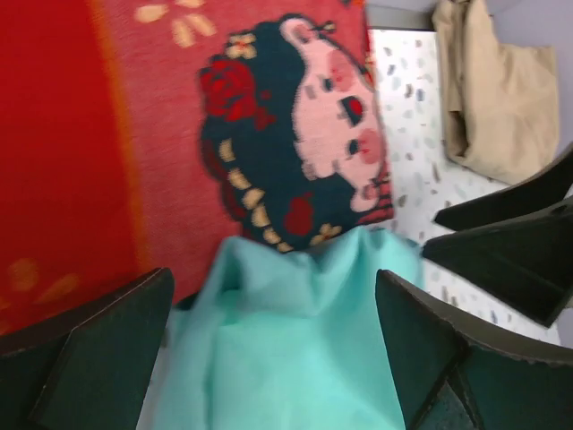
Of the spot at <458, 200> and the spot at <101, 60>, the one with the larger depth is the spot at <458, 200>.
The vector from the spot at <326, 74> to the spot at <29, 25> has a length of 16 centimetres.
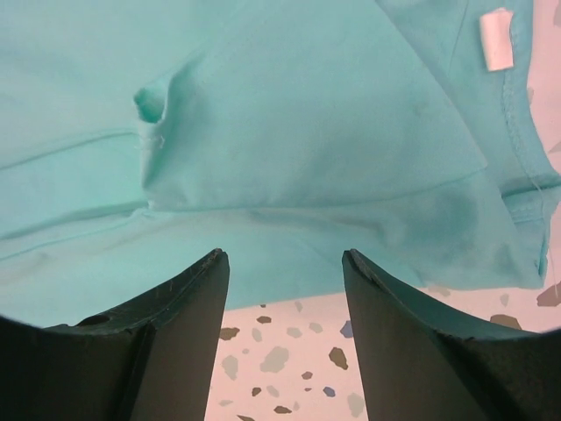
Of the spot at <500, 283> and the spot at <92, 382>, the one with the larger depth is the spot at <500, 283>.
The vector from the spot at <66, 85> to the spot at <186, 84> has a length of 8 centimetres.
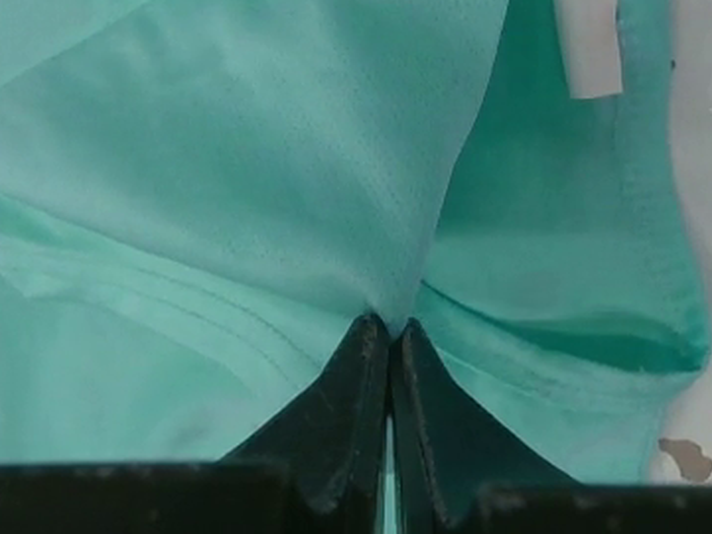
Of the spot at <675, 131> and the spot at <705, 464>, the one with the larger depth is the spot at <705, 464>.
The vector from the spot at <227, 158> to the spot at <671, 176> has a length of 11 centimetres.
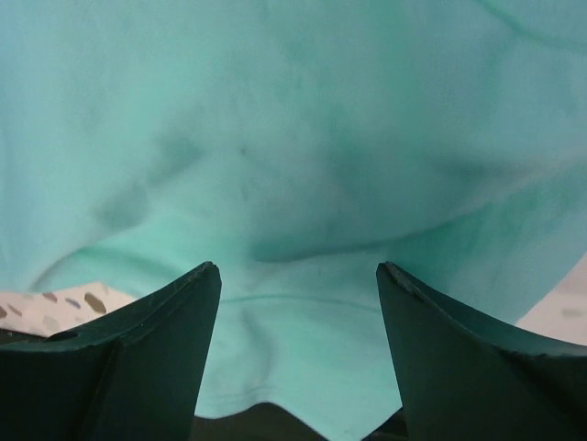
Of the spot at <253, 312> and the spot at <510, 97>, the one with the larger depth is the spot at <253, 312>.
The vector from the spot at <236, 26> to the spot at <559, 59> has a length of 10 centimetres.
